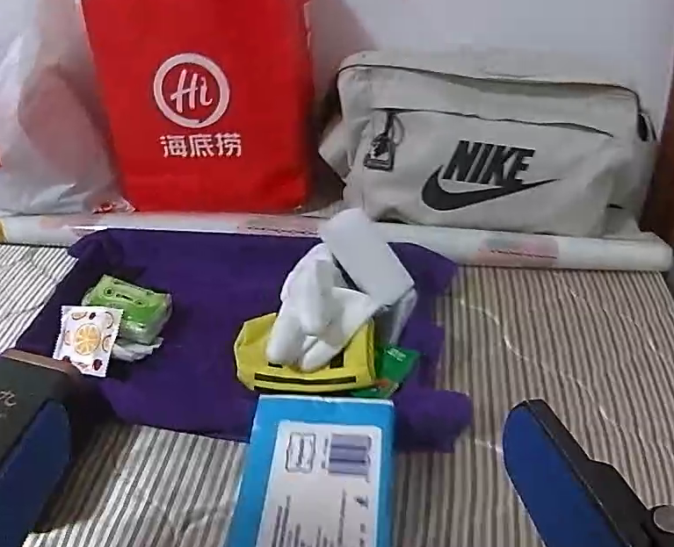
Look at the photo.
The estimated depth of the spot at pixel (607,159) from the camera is 51.2 cm.
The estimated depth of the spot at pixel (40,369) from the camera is 35.7 cm.
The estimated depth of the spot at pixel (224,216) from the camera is 56.6 cm.
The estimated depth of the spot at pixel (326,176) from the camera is 64.9 cm.
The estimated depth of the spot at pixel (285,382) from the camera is 40.1 cm.
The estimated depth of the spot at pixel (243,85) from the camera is 53.1 cm.
